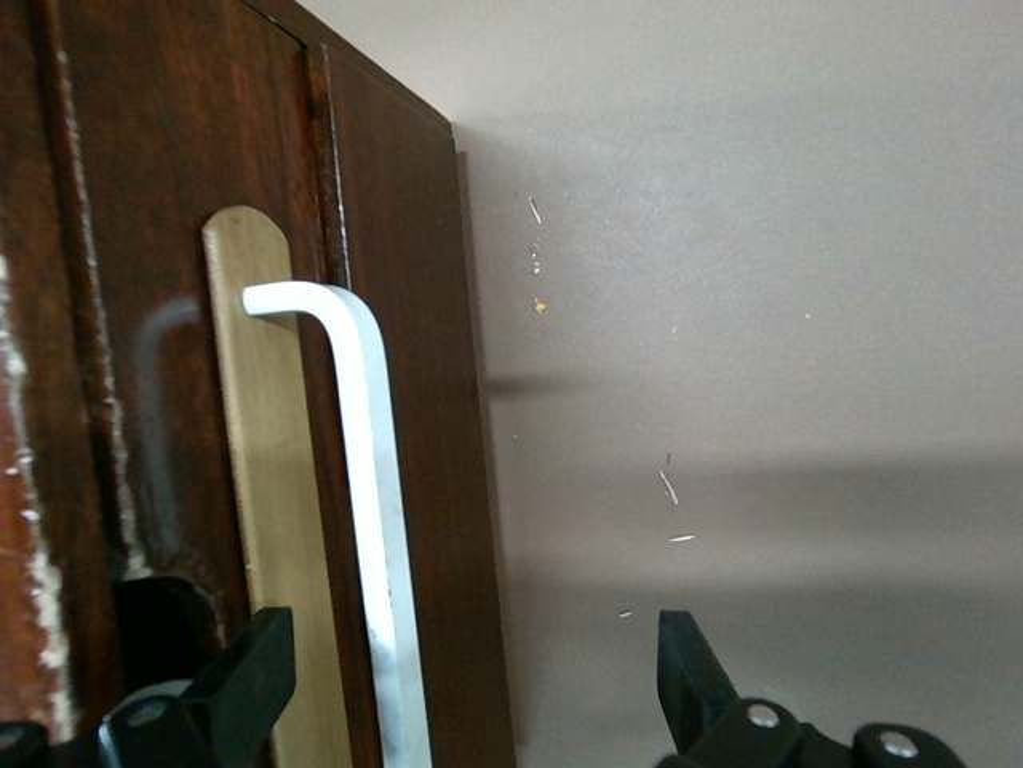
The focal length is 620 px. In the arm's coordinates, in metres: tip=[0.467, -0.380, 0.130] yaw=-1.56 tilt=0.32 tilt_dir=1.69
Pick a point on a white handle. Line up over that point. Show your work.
White handle: pixel (373, 527)
Going straight down, the gripper lands at: (585, 486)
Offset right in the picture ≈ -0.019 m
Offset up in the picture ≈ 0.032 m (measured in the arm's xy plane; from this camera angle, the point appears below the landing spot)
Picture right, in the arm's axes = (cos(yaw), sin(yaw)) = (cos(-1.56), sin(-1.56)) = (0.011, -1.000)
Picture up, in the arm's axes = (-sin(yaw), cos(yaw)) = (1.000, 0.011)
Move = offset right × picture right + offset up × picture up = -0.019 × (0.011, -1.000) + 0.032 × (1.000, 0.011) = (0.032, 0.019) m
New position = tip + move = (0.467, -0.380) + (0.032, 0.019) = (0.499, -0.361) m
Distance to move = √(0.032² + 0.019²) = 0.037 m
Already lined up (within 0.02 m)? 0.037 ≥ 0.02, so no
